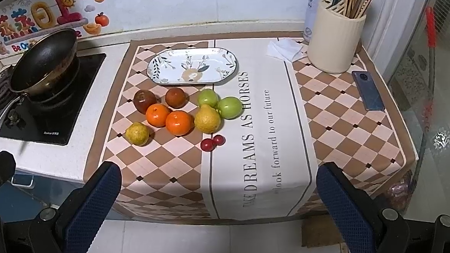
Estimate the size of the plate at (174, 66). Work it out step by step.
True span: about 28.0 cm
Edge pixels: (147, 67), (236, 65)
Apparent span = sqrt((236 - 147)^2 + (67 - 65)^2) = 89 px
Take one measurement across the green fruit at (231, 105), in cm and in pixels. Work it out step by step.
True span: about 5.9 cm
Edge pixels: (220, 113), (240, 101)
Apparent span = sqrt((240 - 220)^2 + (113 - 101)^2) = 23 px
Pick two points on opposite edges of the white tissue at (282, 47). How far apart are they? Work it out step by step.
True span: about 12.6 cm
Edge pixels: (268, 43), (304, 55)
Apparent span = sqrt((304 - 268)^2 + (55 - 43)^2) = 38 px
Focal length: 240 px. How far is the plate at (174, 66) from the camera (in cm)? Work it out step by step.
Distance from the camera = focal length * true span / apparent span = 240 * 28.0 / 89 = 75.5 cm
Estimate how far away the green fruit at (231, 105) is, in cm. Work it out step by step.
Distance from the camera = focal length * true span / apparent span = 240 * 5.9 / 23 = 61.6 cm
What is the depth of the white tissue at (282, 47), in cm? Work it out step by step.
Distance from the camera = focal length * true span / apparent span = 240 * 12.6 / 38 = 79.6 cm
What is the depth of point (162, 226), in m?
1.106
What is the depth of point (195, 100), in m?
0.653
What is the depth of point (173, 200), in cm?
53.7
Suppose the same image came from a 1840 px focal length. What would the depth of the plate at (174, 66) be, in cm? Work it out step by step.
Distance from the camera = focal length * true span / apparent span = 1840 * 28.0 / 89 = 578.9 cm
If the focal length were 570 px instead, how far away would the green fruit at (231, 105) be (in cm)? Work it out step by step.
Distance from the camera = focal length * true span / apparent span = 570 * 5.9 / 23 = 146.2 cm
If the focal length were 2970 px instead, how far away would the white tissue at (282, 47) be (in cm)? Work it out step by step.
Distance from the camera = focal length * true span / apparent span = 2970 * 12.6 / 38 = 984.8 cm
